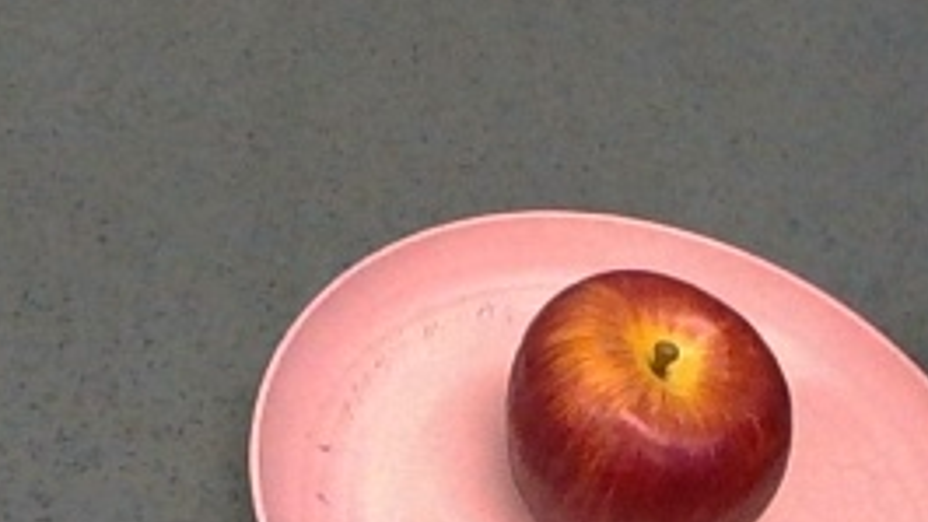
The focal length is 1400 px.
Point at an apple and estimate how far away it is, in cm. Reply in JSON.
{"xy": [649, 401], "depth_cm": 37.8}
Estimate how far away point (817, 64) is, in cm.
66.6
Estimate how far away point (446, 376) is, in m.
0.467
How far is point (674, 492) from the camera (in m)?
0.371
